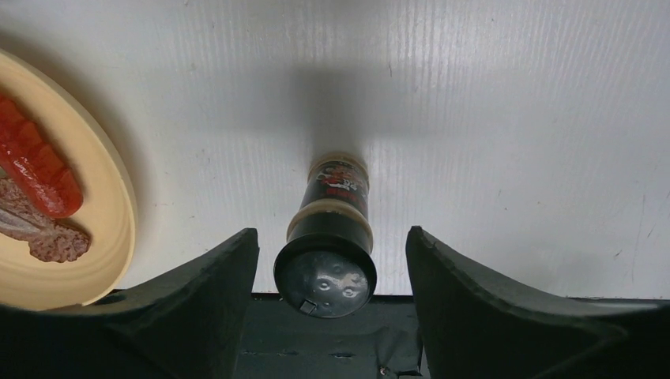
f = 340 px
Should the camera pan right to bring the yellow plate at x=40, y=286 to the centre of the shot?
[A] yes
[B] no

B

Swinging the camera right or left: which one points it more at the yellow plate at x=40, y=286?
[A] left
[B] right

A

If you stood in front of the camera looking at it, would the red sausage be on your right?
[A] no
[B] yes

B

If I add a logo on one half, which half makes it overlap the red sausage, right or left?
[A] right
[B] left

B

